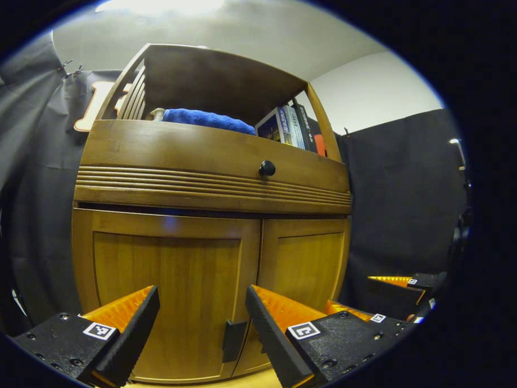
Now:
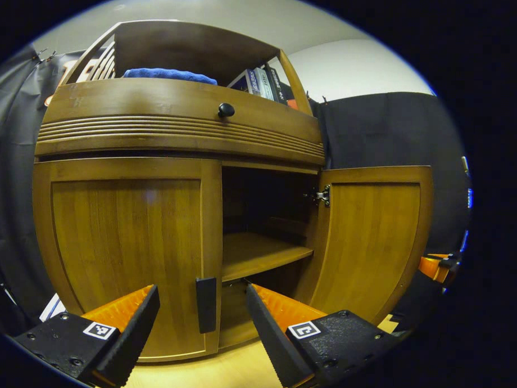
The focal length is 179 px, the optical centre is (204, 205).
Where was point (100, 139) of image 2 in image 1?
[146, 194]
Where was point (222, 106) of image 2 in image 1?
[264, 164]
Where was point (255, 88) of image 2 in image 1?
[286, 130]
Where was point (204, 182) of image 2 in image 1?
[243, 241]
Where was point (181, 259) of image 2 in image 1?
[214, 307]
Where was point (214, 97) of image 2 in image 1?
[254, 151]
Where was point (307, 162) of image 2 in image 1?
[335, 213]
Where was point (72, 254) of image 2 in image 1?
[111, 298]
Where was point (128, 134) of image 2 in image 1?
[174, 191]
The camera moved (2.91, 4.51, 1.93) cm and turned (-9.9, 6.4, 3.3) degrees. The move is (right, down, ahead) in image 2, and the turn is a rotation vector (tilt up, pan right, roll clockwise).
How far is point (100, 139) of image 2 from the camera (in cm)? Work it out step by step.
In image 1: (146, 194)
Lens distortion: too large to triangulate
Depth ~ 17.9 cm
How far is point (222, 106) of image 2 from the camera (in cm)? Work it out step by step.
In image 1: (264, 164)
Lens distortion: too large to triangulate
Depth ~ 22.0 cm
